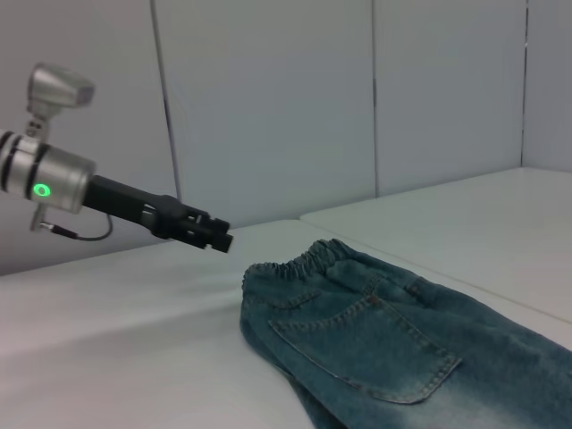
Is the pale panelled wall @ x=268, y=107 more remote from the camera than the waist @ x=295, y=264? Yep.
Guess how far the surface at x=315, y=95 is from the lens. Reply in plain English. Somewhere near 92.7 cm.
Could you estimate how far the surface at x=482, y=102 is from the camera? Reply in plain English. Roughly 110.4 cm from the viewpoint.
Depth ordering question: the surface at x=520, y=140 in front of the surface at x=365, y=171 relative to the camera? Nope.
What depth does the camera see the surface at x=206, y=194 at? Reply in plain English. That's 87.6 cm.
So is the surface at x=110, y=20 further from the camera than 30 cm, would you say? Yep.
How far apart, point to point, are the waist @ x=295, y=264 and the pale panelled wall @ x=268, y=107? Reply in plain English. Roughly 37.7 cm in a straight line.
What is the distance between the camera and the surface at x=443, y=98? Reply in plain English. The depth is 105.7 cm.
